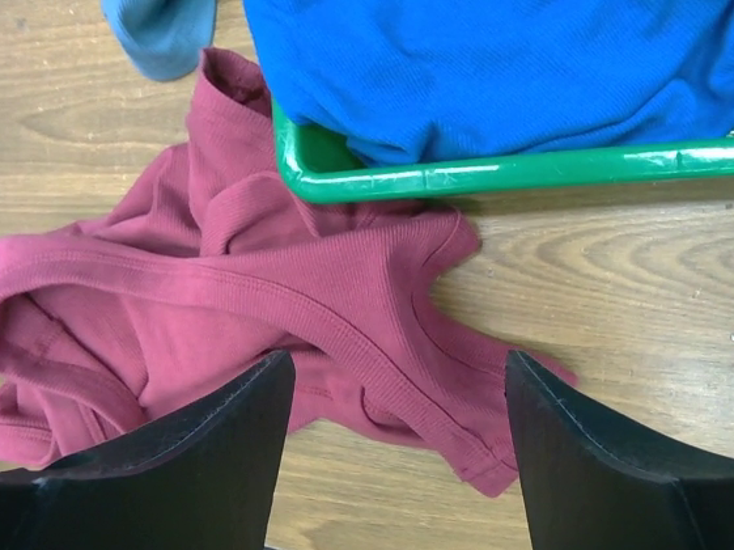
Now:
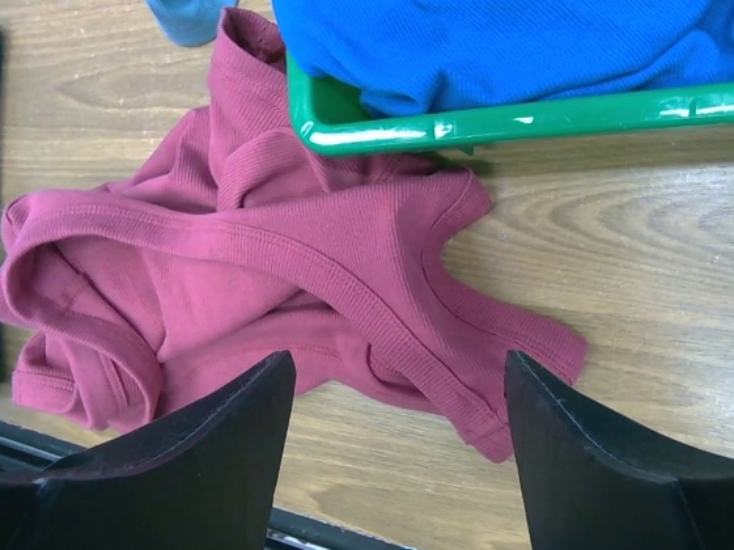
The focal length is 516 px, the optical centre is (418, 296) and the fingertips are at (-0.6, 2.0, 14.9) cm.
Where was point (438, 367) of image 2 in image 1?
[434, 409]
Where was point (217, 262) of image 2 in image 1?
[203, 308]
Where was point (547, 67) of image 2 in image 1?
[535, 117]
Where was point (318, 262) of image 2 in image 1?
[309, 308]
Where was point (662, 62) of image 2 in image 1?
[645, 111]
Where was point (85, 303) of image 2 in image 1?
[61, 350]
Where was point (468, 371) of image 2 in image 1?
[464, 413]
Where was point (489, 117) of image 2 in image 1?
[481, 167]
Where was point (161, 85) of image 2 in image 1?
[133, 120]
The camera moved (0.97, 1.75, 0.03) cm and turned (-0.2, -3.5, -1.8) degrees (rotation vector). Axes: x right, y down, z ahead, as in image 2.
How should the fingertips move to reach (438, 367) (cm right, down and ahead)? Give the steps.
Same point in image 1: (434, 409)
Lens distortion: small
Without the rotation = (434, 409) rotated by (0.2, 3.5, 1.8) degrees = (462, 408)
Disparity in y = 408 - 367 = 41 px
Pixels from centre = 408 - 296 = 112 px
Depth = (focal length · move down - pixels from centre · move ahead) / disparity = (516 · 1.75 - 112 · 0.03) / 41 = (903 - 3.36) / 41 = 899.64 / 41 = 21.9 cm
Right of the camera = (x - centre x) · depth / focal length = (438 - 418) · 21.9 / 516 = 0.8 cm
Down from the camera = (y - centre y) · depth / focal length = (367 - 296) · 21.9 / 516 = 3.0 cm
Offset = (right, down, depth) - fingertips = (0.8, 3.0, 21.9) - (-0.6, 2.0, 14.9) = (1.4, 1.0, 7.0) cm
Would closing now pinch that exact spot? no
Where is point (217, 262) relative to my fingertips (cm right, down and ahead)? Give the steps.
Same point in image 1: (203, 308)
Lens distortion: small
Without the rotation = (203, 308) rotated by (0.2, 3.5, 1.8) degrees = (239, 300)
Disparity in y = 300 - 262 = 38 px
Pixels from centre = 300 - 296 = 4 px
Depth = (focal length · move down - pixels from centre · move ahead) / disparity = (516 · 1.75 - 4 · 0.03) / 38 = (903 - 0.12) / 38 = 902.88 / 38 = 23.8 cm
Right of the camera = (x - centre x) · depth / focal length = (217 - 418) · 23.8 / 516 = -9.3 cm
Down from the camera = (y - centre y) · depth / focal length = (262 - 296) · 23.8 / 516 = -1.6 cm
Offset = (right, down, depth) - fingertips = (-9.3, -1.6, 23.8) - (-0.6, 2.0, 14.9) = (-8.7, -3.6, 8.9) cm
Would closing now pinch that exact spot? no
